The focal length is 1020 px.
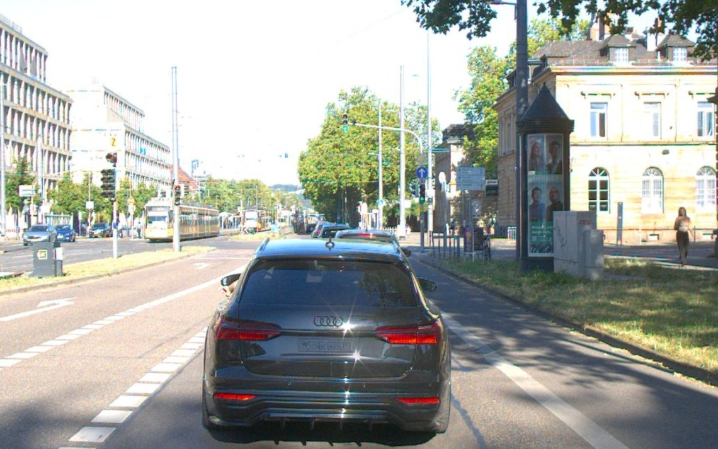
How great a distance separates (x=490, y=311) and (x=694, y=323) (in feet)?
17.8

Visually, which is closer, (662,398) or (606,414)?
(606,414)

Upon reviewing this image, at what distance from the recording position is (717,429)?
26.2 ft

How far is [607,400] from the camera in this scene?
939 cm

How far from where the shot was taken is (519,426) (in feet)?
27.0

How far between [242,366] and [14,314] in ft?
36.6

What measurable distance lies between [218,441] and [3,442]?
1598mm

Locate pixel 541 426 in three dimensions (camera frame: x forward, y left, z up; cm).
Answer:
(818, -146, -154)

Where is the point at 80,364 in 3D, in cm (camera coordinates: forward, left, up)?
(1101, 304, -146)

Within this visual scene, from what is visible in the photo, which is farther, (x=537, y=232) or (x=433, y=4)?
(x=537, y=232)

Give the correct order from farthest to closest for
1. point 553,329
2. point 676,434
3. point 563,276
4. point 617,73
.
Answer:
point 617,73 → point 563,276 → point 553,329 → point 676,434

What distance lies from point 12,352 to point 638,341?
7916 mm

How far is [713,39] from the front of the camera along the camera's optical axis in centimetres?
2498

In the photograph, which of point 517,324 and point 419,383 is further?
point 517,324

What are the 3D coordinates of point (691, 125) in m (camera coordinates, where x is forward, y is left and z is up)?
(63.78, -20.66, 5.85)

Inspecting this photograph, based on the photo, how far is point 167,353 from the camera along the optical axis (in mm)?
12333

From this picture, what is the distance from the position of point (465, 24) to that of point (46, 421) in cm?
1598

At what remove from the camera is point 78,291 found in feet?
73.8

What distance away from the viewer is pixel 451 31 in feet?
74.8

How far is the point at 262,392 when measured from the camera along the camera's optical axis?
6841 mm

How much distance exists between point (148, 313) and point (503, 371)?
26.4 feet

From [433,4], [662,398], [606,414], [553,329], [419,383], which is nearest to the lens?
[419,383]

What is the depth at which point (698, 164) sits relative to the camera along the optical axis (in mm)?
63678
